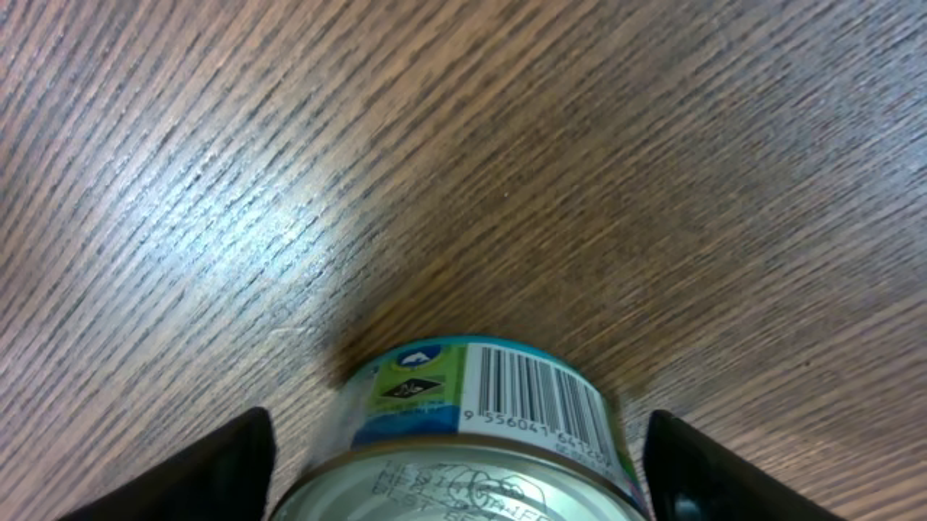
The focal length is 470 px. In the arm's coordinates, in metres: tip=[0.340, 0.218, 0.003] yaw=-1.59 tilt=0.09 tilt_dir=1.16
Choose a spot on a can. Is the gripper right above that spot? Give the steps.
Can: pixel (474, 434)
Where the gripper would land: (464, 382)
Offset right in the image ≈ 0.004 m
Offset up in the image ≈ 0.013 m (as if seen from straight overhead; perspective puts the point's pixel below the landing spot)
Image right, in the arm's axes = (cos(yaw), sin(yaw)) = (cos(-1.59), sin(-1.59)) = (-0.019, -1.000)
Image up, in the arm's axes = (-sin(yaw), cos(yaw)) = (1.000, -0.019)
Move = offset right × image right + offset up × image up = 0.004 × (-0.019, -1.000) + 0.013 × (1.000, -0.019) = (0.013, -0.004) m
Target = tip + move = (0.340, 0.218) + (0.013, -0.004) = (0.353, 0.214) m
Length of the move = √(0.013² + (-0.004)²) = 0.014 m
Lined up (within 0.02 m)? 0.014 < 0.02, so yes
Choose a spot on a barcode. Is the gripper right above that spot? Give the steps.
Barcode: pixel (529, 391)
Where the gripper would land: (464, 382)
Offset right in the image ≈ 0.014 m
Offset up in the image ≈ 0.012 m
Image right, in the arm's axes = (cos(yaw), sin(yaw)) = (cos(-1.59), sin(-1.59)) = (-0.019, -1.000)
Image up, in the arm's axes = (-sin(yaw), cos(yaw)) = (1.000, -0.019)
Move = offset right × image right + offset up × image up = 0.014 × (-0.019, -1.000) + 0.012 × (1.000, -0.019) = (0.012, -0.014) m
Target = tip + move = (0.340, 0.218) + (0.012, -0.014) = (0.352, 0.204) m
Length of the move = √(0.012² + (-0.014)²) = 0.018 m
Lined up (within 0.02 m)? 0.018 < 0.02, so yes
